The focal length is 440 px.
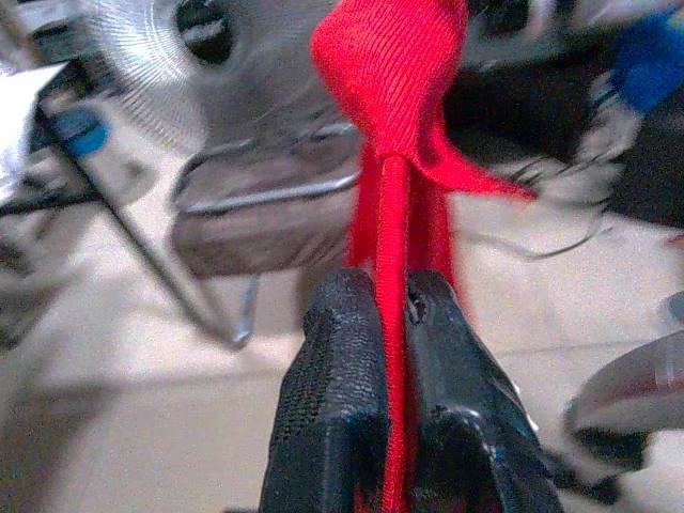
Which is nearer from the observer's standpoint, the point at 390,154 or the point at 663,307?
the point at 390,154

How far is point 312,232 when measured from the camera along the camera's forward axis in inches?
33.35

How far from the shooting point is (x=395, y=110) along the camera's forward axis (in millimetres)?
92

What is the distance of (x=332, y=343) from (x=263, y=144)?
993 mm

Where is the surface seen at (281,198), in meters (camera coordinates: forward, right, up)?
(0.860, -0.124, 0.116)

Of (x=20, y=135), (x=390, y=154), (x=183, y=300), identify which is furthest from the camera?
(x=183, y=300)

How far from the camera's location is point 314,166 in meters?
0.942

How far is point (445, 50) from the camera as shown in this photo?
3.98 inches

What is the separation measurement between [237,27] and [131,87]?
0.207 m

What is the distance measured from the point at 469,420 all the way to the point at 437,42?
3.35 inches

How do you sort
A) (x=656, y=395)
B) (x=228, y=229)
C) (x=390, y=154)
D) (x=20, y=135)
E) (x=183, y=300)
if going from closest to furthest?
(x=390, y=154)
(x=656, y=395)
(x=20, y=135)
(x=228, y=229)
(x=183, y=300)

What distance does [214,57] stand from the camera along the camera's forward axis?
2.349 ft

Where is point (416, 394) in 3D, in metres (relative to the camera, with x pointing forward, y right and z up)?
(0.061, 0.010, -0.020)

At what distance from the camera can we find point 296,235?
2.781ft

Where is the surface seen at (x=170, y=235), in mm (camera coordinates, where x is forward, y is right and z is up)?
(866, -349, 42)

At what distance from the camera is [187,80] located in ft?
2.387

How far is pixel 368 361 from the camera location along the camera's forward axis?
6.2cm

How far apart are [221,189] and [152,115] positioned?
0.660ft

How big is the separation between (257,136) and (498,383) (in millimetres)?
992

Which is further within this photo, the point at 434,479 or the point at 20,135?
the point at 20,135

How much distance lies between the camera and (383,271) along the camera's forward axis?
0.076 m

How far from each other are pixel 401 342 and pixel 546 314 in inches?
44.01

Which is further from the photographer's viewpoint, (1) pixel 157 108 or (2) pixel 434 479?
(1) pixel 157 108
